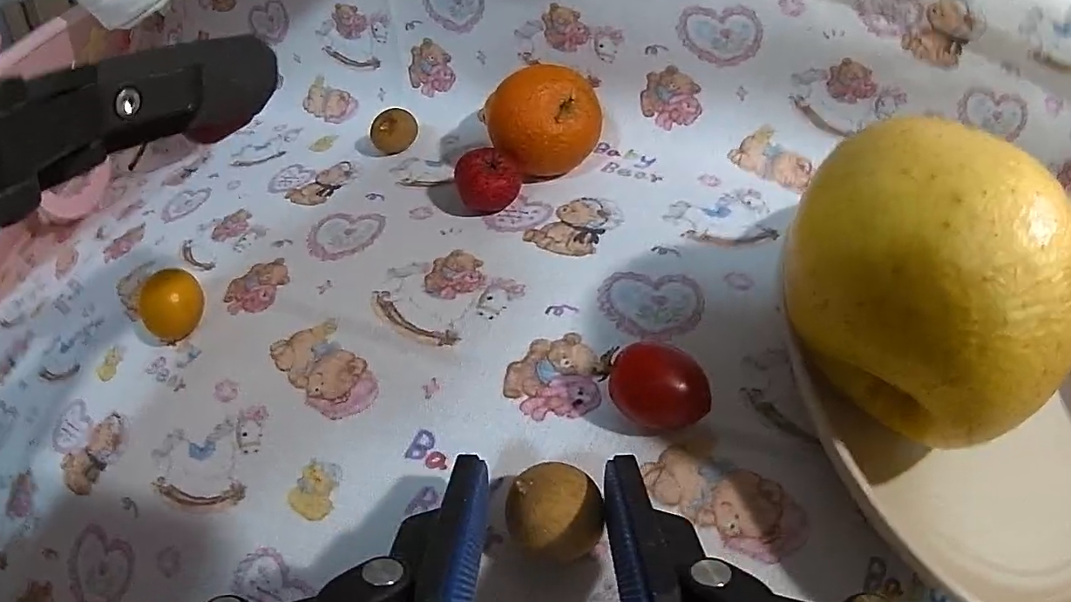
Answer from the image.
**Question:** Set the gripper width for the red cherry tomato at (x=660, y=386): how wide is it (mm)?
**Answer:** 26 millimeters

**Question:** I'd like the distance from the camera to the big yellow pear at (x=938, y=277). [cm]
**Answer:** 7.8 centimeters

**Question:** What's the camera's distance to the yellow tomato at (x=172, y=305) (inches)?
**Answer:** 6.7 inches

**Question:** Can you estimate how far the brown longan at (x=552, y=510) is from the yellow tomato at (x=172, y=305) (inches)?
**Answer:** 6.4 inches

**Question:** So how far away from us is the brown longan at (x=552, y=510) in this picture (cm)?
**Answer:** 11.1 centimeters

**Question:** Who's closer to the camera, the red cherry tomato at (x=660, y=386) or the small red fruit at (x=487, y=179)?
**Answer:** the red cherry tomato

